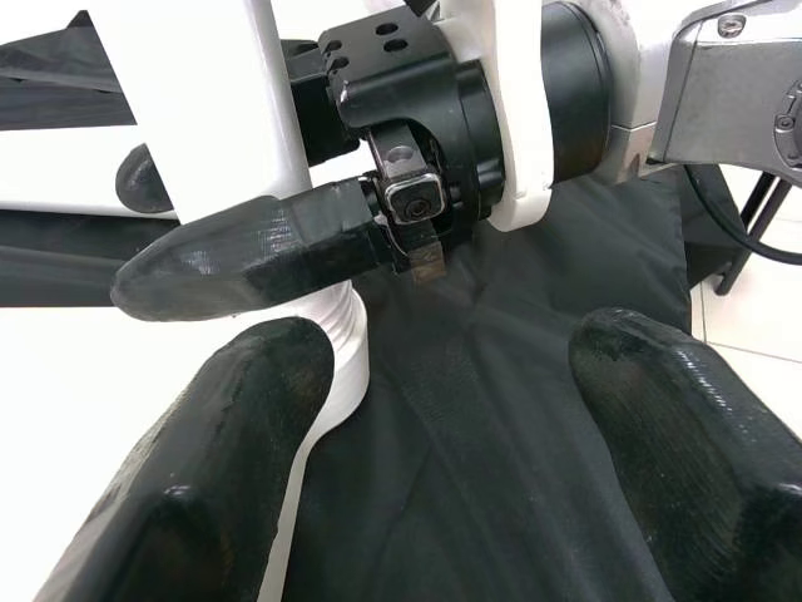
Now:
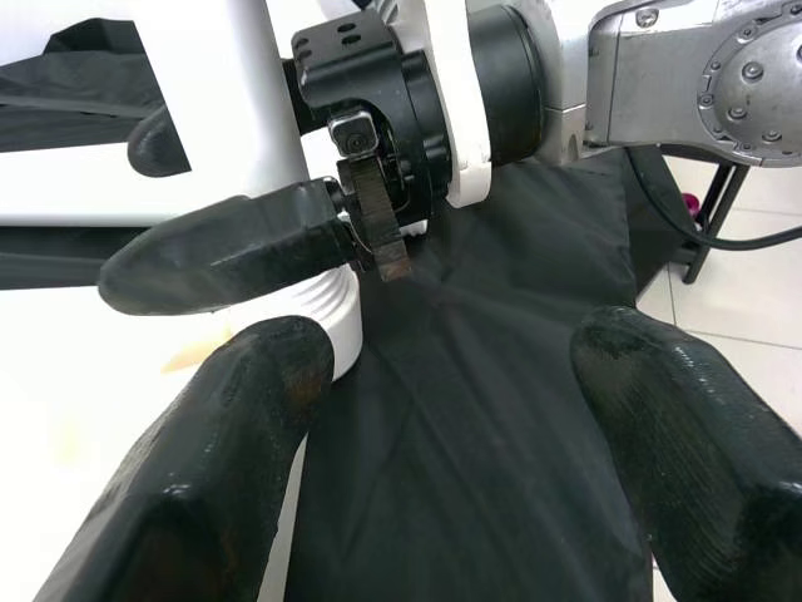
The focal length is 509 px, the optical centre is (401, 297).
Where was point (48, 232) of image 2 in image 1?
[50, 219]
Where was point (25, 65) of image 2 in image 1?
[46, 40]
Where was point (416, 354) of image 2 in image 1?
[441, 382]
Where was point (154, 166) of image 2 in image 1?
moved
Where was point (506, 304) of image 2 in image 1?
[545, 328]
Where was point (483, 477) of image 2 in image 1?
[513, 539]
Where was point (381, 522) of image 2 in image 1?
[392, 588]
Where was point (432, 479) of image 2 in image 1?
[454, 538]
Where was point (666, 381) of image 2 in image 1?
on the gripper
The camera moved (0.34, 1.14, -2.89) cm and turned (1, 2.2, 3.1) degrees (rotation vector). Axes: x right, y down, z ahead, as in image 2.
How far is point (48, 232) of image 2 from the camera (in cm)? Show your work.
Match in image 1: (50, 219)
Lens distortion: small
Without the rotation = (50, 219) rotated by (-1, -2.2, -3.1) degrees = (18, 246)
Parallax in x = 18 − 48 = -30 px
Pixels from centre = 18 − 401 = -383 px
Depth = (focal length × move right − pixels from centre × move ahead) ÷ parallax = (509 × 0.34 − (-383) × (-2.89)) ÷ (-30) = (173.06 − 1106.87) ÷ (-30) = -933.81 ÷ (-30) = 31.1 cm
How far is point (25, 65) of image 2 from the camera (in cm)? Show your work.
Match in image 1: (46, 40)
Lens distortion: small
Without the rotation = (46, 40) rotated by (-1, -2.2, -3.1) degrees = (6, 64)
Parallax in x = 6 − 25 = -19 px
Pixels from centre = 6 − 401 = -395 px
Depth = (focal length × move right − pixels from centre × move ahead) ÷ parallax = (509 × 0.34 − (-395) × (-2.89)) ÷ (-19) = (173.06 − 1141.55) ÷ (-19) = -968.49 ÷ (-19) = 51.0 cm
